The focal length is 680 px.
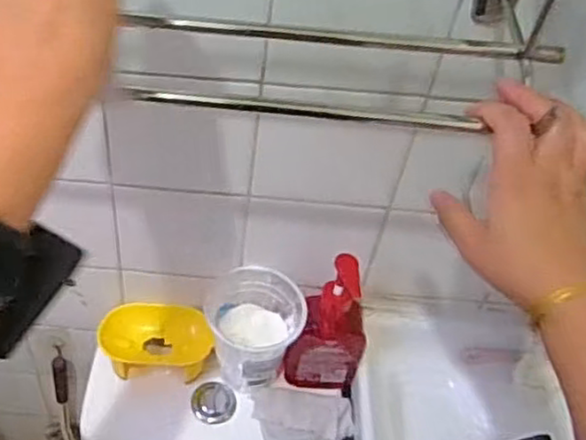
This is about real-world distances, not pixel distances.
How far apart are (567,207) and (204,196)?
0.407 m

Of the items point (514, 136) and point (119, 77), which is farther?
point (119, 77)

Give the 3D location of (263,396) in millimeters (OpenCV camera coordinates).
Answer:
(-43, 231, 896)

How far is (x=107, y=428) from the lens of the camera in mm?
884

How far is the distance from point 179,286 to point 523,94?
556 mm

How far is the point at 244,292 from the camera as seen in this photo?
0.868m

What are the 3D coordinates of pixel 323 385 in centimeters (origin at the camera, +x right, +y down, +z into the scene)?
(3.4, 21.7, 90.6)

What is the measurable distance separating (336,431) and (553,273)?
1.619ft

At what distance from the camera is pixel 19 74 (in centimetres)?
29.5

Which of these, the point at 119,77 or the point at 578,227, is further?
the point at 119,77

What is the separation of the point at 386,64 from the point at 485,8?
0.097 meters

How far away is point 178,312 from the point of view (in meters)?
0.920

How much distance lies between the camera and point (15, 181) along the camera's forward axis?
290 mm

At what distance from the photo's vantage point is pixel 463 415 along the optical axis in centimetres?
91.3

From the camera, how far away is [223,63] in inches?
24.83

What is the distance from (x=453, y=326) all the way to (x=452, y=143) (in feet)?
1.172

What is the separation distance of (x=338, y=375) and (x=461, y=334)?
19.2 cm

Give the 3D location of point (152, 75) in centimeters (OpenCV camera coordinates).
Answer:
(-13.4, -13.5, 62.1)

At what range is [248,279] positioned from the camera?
856mm

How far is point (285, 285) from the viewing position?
0.847m
